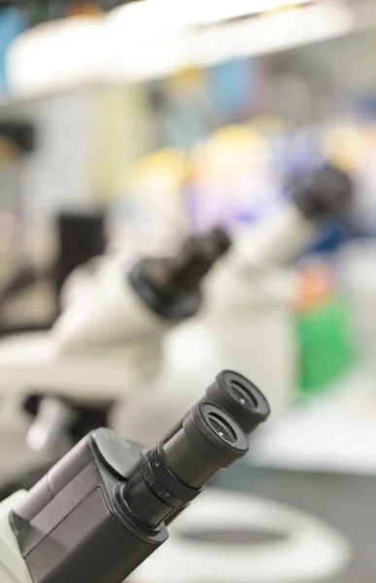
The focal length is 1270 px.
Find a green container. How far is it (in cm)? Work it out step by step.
Position in the image: (324, 344)
Opposite edges: (316, 391), (331, 297)
Size in the image = √((331 - 316)² + (391 - 297)²) = 95 px
True size ≈ 13.0 cm
Depth = focal length · true size / size in the image = 1270 · 13.0 / 95 = 173.8 cm
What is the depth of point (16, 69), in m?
1.646
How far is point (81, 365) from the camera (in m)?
1.188
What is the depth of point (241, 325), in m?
1.459
